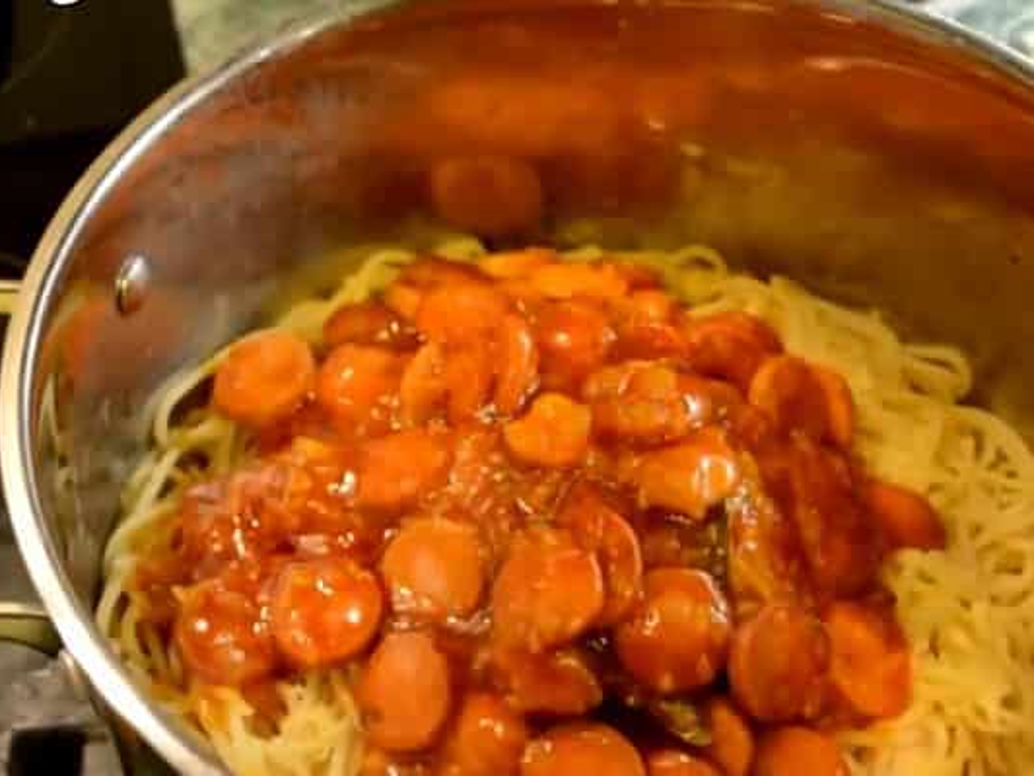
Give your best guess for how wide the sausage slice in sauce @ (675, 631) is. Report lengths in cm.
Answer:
2.8
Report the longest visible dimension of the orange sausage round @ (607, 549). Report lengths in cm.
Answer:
2.9
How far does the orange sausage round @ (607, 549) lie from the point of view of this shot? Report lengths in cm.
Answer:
59.3
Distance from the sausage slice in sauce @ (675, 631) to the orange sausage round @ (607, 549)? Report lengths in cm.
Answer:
2.3
